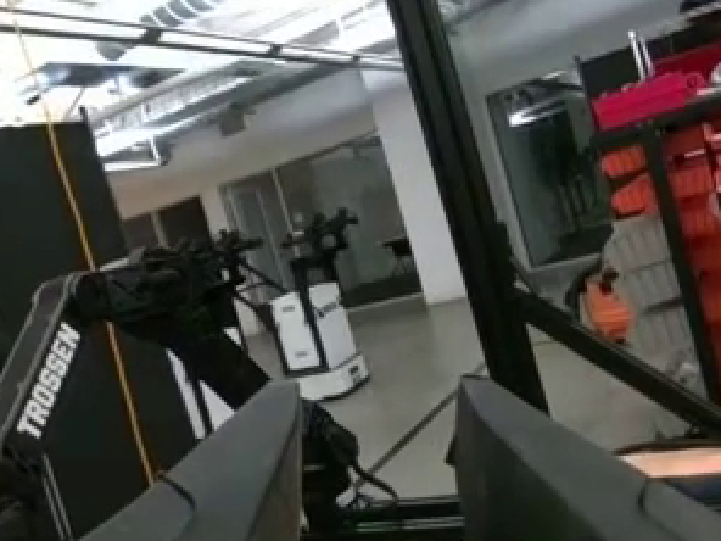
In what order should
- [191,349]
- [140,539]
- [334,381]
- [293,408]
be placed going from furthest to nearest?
[334,381] > [191,349] > [293,408] > [140,539]

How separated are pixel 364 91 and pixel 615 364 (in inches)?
175.23

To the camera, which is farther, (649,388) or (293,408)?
(649,388)

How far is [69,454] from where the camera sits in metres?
2.090

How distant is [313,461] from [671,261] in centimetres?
187.5

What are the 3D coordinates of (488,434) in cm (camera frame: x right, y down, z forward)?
(1.4, 1.9, 9.0)

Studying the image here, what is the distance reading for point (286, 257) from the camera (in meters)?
4.611

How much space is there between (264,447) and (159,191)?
500.9 cm

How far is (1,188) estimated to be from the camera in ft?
6.981

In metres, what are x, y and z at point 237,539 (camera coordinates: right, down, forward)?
(-0.010, 0.022, 0.063)

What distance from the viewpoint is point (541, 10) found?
498.0 centimetres

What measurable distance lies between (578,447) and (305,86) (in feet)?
16.706

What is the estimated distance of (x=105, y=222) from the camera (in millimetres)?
2372

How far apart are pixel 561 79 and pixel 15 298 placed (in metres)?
3.817

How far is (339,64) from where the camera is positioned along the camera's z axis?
4.899 m

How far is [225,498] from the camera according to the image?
0.070 m

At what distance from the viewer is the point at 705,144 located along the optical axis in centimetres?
222.3

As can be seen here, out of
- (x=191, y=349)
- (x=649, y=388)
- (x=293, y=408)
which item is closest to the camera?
(x=293, y=408)

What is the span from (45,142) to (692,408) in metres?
2.059

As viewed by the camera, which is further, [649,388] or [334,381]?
[334,381]

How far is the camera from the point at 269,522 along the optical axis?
7.2cm

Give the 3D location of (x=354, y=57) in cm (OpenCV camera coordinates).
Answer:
(-5.1, -132.8, 492.8)
